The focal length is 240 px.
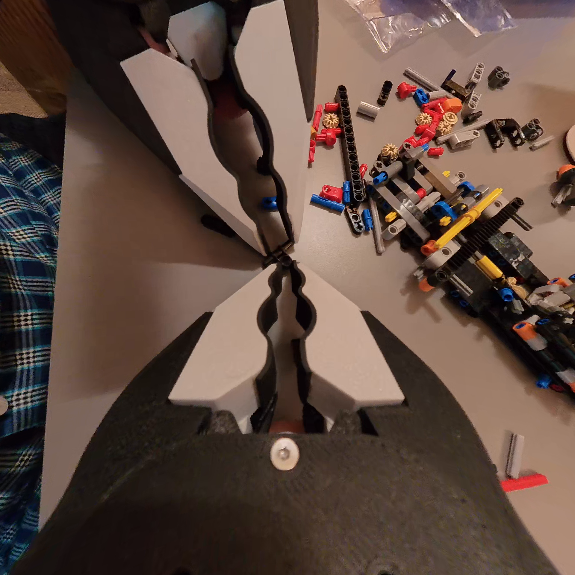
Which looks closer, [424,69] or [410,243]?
[410,243]

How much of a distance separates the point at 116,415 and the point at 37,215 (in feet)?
0.65

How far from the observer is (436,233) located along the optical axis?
0.16 meters

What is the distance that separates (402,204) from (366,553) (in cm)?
17.2

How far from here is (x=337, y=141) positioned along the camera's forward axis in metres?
0.19

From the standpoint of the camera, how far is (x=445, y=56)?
0.730 ft

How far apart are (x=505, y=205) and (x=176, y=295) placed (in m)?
0.23

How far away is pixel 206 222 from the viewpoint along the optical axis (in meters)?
0.15

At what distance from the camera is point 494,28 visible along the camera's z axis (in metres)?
0.23

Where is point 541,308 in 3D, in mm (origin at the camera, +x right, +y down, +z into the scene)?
(155, 13, 147)

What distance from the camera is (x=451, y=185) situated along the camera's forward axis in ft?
0.57

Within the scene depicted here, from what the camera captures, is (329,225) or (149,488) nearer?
(149,488)

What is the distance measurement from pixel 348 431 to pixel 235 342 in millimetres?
42

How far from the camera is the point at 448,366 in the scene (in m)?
0.15

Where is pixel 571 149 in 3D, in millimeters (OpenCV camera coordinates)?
(241, -117, 204)

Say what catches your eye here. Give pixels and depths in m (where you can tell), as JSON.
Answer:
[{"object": "clear bag", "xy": [420, 18]}, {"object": "model", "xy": [435, 118], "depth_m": 0.196}, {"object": "long black beam", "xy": [350, 149], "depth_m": 0.180}]

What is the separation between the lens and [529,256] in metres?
0.18

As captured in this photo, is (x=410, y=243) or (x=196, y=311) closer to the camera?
(x=196, y=311)
